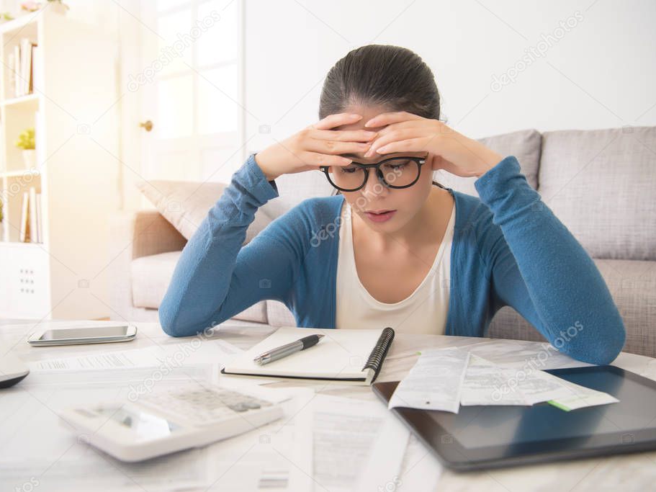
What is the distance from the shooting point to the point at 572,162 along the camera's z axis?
5.75 feet

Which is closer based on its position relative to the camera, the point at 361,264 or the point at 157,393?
the point at 157,393

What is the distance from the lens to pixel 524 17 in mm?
2106

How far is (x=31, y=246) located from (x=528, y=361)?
3.05m

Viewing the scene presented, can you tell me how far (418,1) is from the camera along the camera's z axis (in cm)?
236

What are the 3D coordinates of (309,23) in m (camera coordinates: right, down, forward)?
(-0.10, -1.26, 2.72)

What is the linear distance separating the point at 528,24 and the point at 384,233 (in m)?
1.58

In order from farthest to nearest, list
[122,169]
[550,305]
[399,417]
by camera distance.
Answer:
[122,169] > [550,305] > [399,417]

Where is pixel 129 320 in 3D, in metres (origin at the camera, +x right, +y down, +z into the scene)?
(-0.85, 0.32, 2.04)

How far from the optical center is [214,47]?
10.3 feet

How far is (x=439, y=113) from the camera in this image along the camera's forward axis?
102cm

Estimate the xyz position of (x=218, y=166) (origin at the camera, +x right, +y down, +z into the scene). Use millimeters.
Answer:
(-709, -513, 3102)

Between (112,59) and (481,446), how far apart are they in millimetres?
3624

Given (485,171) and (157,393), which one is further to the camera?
(485,171)

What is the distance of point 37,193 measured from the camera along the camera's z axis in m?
3.03

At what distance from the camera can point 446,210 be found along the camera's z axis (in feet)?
3.43

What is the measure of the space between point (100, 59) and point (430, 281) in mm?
3106

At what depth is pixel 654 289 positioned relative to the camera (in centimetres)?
124

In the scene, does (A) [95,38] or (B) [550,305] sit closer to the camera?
(B) [550,305]

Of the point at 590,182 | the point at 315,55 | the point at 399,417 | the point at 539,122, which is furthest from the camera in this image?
the point at 315,55

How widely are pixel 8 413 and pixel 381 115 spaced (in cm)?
66

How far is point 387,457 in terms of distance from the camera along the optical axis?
14.9 inches

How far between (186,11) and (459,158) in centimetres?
306
